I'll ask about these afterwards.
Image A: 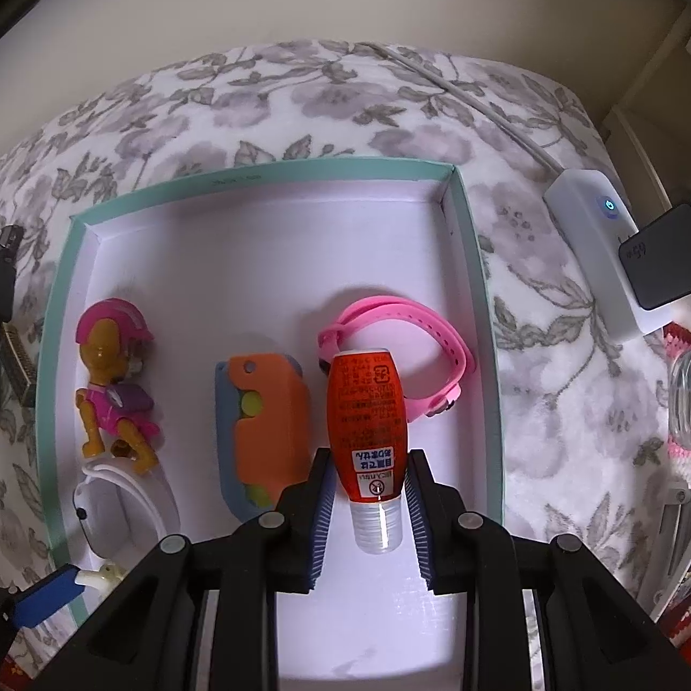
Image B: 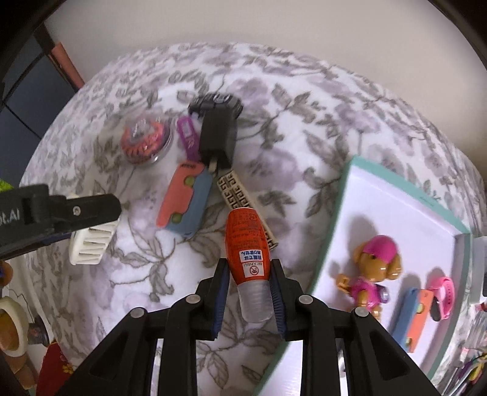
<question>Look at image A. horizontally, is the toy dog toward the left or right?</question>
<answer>left</answer>
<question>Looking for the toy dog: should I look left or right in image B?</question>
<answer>right</answer>
